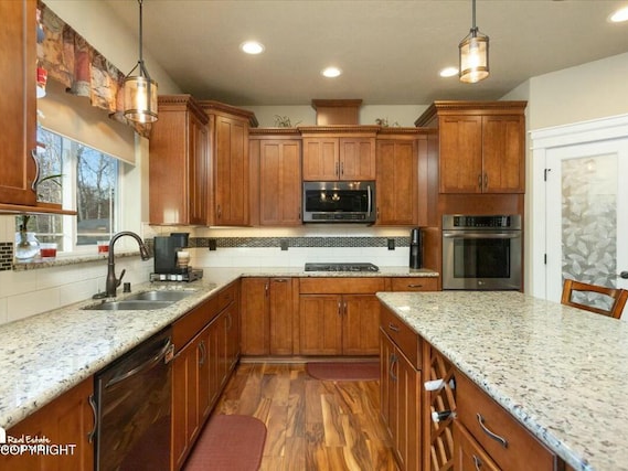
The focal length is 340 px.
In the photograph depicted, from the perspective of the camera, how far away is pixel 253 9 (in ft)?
7.19

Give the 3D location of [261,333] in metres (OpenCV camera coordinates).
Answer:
(-0.53, 0.97, 3.32)

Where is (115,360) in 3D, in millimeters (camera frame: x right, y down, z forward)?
(-679, 426, 1134)

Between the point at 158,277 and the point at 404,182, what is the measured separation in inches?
101

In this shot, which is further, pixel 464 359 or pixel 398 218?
pixel 398 218

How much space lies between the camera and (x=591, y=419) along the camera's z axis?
68 centimetres

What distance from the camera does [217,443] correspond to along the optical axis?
2.03 metres

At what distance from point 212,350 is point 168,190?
1.33 meters

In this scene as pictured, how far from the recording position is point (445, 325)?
4.48ft

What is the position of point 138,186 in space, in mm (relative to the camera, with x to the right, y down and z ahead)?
(-1375, -381, 2602)

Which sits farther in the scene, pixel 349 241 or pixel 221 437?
pixel 349 241

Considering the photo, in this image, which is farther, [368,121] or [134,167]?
[368,121]

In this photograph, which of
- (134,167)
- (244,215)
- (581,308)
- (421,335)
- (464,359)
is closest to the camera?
(464,359)

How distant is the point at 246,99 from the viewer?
12.1 ft

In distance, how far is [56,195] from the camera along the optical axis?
1938 millimetres

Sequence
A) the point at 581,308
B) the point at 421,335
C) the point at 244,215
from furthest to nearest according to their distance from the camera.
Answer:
the point at 244,215
the point at 581,308
the point at 421,335

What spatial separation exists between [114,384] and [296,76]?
2887 mm

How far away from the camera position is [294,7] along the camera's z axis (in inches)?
85.7

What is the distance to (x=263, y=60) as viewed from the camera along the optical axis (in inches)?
112

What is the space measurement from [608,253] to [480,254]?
0.97 metres

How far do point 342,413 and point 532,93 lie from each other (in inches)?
131

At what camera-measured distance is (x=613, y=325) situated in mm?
1384

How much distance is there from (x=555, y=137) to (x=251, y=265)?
10.7ft
